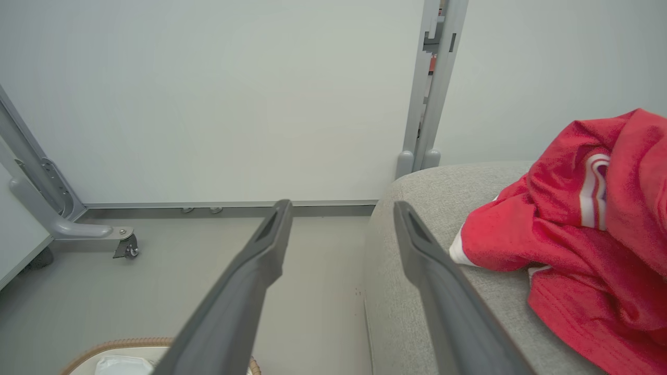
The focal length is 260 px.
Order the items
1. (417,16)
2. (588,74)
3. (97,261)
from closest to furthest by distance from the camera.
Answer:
(417,16) < (588,74) < (97,261)

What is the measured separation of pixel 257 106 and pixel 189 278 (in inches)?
17.84

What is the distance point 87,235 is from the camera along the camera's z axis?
64.2 centimetres

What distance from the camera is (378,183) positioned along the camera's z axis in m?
0.711

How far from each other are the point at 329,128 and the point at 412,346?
490mm

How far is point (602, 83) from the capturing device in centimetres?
55.3

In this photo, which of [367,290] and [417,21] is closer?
[367,290]

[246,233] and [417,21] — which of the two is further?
[246,233]

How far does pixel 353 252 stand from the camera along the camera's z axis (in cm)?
68.5

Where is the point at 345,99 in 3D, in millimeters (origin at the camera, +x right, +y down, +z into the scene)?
(31, -198, 581)

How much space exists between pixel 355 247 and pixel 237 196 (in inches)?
14.28

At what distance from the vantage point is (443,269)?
7.4cm

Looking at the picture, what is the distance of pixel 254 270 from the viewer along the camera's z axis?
0.077 metres

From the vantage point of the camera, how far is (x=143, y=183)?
705 millimetres

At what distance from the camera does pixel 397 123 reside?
0.614 meters

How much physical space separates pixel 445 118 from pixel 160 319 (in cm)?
79.3

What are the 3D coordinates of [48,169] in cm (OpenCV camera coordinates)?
(-77.4, -4.9, 66.4)

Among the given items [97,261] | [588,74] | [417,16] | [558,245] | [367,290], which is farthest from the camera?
[97,261]

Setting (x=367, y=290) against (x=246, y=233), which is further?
(x=246, y=233)

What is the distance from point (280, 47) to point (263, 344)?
600mm

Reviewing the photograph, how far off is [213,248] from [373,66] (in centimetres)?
61.8

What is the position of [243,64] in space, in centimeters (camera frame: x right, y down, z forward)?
(-18.8, -25.8, 53.7)

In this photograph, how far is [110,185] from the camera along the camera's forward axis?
70.8 centimetres
